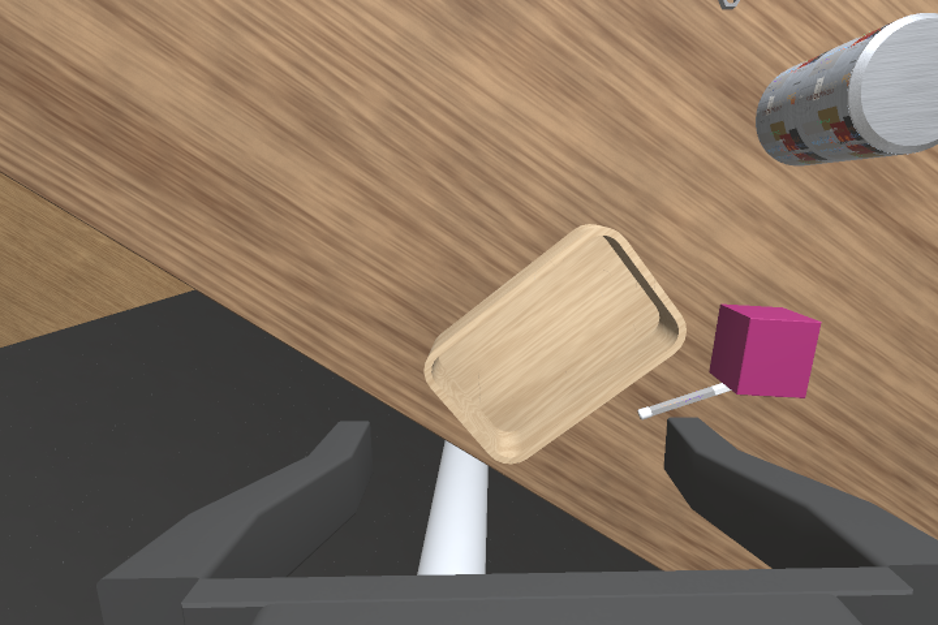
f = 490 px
Question: Measure the sideways offset of the tray near (554, 344) from the jaws.
Answer: 4.9 cm to the right.

Question: I'm teleoperating. How do I nudge the gripper in its own frame to get to the can near (873, 94)?
Answer: 20.7 cm to the right, 13.3 cm up and 15.2 cm forward.

Question: Left of the end effector or right of it, where's the pencil near (682, 401)?
Answer: Right.

